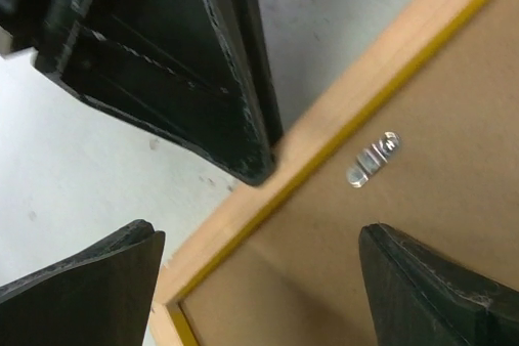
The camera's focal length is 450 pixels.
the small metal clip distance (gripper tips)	4.7 cm.
